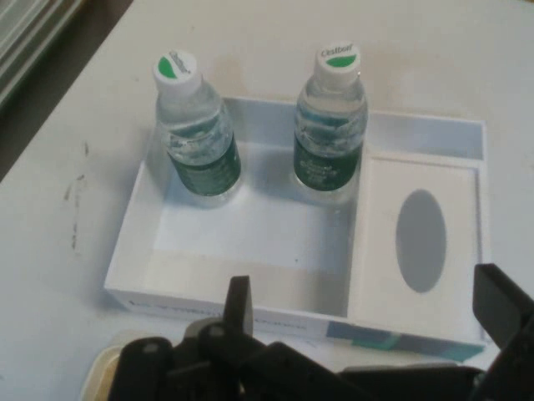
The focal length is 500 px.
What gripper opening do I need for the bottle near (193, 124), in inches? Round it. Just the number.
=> 2
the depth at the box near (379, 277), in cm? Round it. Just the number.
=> 40
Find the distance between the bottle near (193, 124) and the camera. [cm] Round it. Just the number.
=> 39
